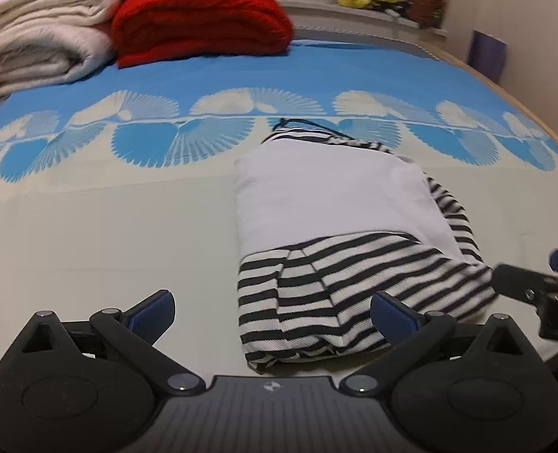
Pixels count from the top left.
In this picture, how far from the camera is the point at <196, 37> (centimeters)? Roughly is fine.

77

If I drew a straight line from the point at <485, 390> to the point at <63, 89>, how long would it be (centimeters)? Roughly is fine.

103

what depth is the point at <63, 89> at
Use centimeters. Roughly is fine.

67

